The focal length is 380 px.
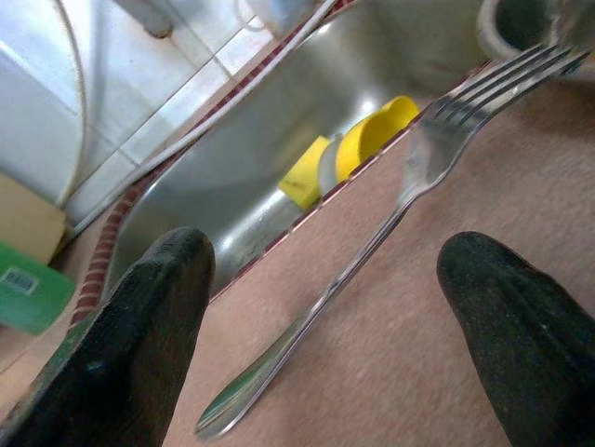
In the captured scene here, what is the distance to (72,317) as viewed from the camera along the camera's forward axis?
12.63 inches

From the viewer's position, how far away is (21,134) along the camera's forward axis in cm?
49.1

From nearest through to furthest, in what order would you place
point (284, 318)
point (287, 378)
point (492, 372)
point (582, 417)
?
point (582, 417), point (492, 372), point (287, 378), point (284, 318)

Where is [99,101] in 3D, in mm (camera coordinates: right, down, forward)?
(-265, -164, 498)

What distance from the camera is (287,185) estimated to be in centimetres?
49.8

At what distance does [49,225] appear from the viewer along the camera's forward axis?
46.6 centimetres

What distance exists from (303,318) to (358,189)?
6.6 centimetres

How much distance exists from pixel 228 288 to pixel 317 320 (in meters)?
0.069

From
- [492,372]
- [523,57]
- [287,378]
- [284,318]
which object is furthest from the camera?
[284,318]

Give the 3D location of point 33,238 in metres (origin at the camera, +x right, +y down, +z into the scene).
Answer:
(-0.303, 0.017, 0.427)

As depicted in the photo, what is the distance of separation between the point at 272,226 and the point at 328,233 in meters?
0.340

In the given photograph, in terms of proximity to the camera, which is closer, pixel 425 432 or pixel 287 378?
pixel 425 432

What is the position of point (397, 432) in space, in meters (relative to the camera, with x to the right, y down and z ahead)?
(0.027, 0.055, 0.098)

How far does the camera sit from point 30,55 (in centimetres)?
45.6

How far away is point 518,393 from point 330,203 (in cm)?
12.4

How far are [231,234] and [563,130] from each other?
0.442 m

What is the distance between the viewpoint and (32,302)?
1.098 feet

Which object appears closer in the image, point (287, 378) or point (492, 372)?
point (492, 372)

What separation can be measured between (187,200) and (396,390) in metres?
0.434

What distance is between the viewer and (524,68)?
0.104 m

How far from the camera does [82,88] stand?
46.8 cm

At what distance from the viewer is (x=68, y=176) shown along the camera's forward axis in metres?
0.529

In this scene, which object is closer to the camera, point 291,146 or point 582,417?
point 582,417
